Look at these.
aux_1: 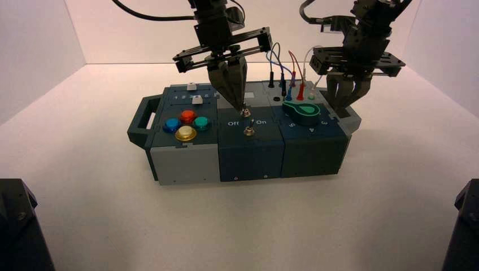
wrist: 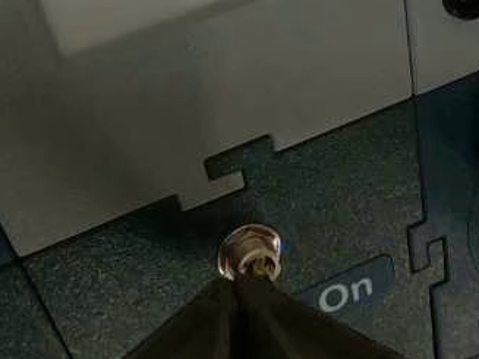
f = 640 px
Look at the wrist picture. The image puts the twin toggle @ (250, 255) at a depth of 15.1cm.
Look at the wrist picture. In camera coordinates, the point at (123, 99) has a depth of 12.9cm.
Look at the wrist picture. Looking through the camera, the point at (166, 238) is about 14.7cm away.
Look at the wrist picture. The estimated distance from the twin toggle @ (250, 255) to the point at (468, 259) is 7.4cm.
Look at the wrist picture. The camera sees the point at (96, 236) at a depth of 14.0cm.
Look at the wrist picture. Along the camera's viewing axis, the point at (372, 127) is 15.5cm out.
